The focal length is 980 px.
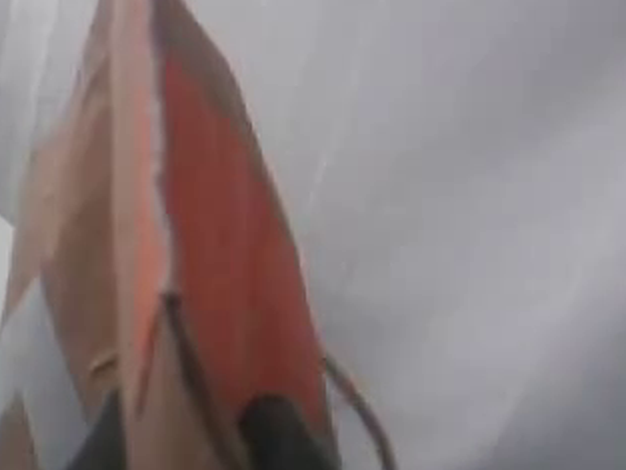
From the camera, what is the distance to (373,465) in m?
0.835

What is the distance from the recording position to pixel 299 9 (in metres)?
0.758

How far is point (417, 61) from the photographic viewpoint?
2.353 feet

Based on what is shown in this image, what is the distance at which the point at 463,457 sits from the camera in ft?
2.560

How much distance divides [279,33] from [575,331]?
1.019 feet

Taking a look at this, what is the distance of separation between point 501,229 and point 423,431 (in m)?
0.184

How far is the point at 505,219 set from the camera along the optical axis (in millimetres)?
714

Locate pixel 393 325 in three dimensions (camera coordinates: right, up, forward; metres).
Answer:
(0.062, -0.071, 0.793)

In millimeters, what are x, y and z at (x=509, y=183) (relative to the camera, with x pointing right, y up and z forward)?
(134, 36, 705)

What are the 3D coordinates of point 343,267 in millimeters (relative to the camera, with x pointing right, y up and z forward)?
(24, -26, 805)

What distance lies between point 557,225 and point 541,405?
13.3cm

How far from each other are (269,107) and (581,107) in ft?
0.819

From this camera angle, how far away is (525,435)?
29.31 inches

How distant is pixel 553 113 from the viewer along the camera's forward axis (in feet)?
2.210

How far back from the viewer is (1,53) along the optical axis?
0.970 m

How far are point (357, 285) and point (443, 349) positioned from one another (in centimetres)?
8.4

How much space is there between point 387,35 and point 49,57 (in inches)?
14.69

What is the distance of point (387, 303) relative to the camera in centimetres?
79.0
